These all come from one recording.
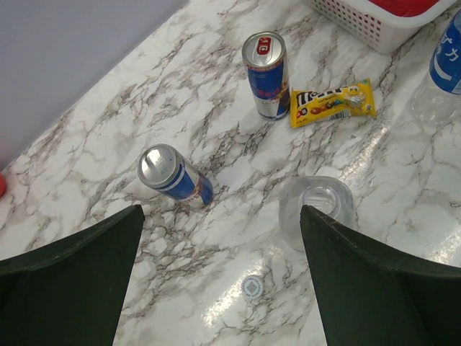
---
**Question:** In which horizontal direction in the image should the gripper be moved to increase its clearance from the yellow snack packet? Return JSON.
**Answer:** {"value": "left"}

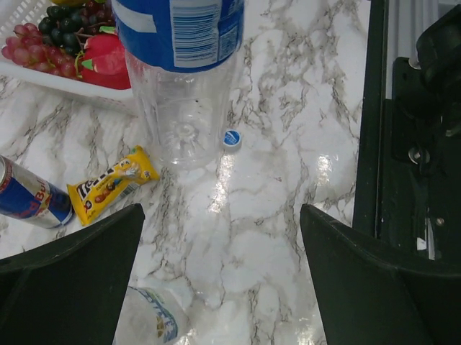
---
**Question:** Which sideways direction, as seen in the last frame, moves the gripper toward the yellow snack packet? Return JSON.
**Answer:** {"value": "left"}

